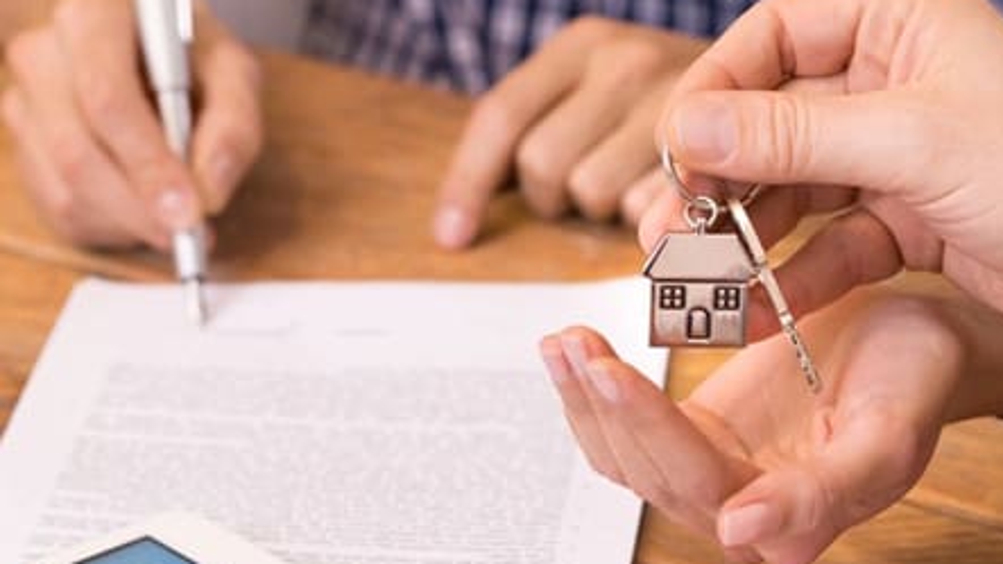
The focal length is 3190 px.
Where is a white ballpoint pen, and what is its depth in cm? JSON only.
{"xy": [170, 73], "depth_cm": 112.0}
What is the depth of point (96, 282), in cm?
107.9
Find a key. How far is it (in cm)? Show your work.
Position in the image: (773, 291)
Endpoints: (730, 198), (816, 390)
Size in the image = √((816 - 730)² + (390 - 198)²) = 210 px
Actual size ≈ 5.9 cm
Distance from the camera = focal length · actual size / size in the image = 3190 · 5.9 / 210 = 89.6 cm
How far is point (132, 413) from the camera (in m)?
0.98
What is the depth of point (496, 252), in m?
1.11
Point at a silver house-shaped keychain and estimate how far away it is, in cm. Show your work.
Position in the image: (714, 279)
Endpoints: (662, 148), (809, 390)
Size in the image = √((809 - 662)² + (390 - 148)²) = 283 px
Actual size ≈ 7.9 cm
Distance from the camera = focal length · actual size / size in the image = 3190 · 7.9 / 283 = 89.0 cm
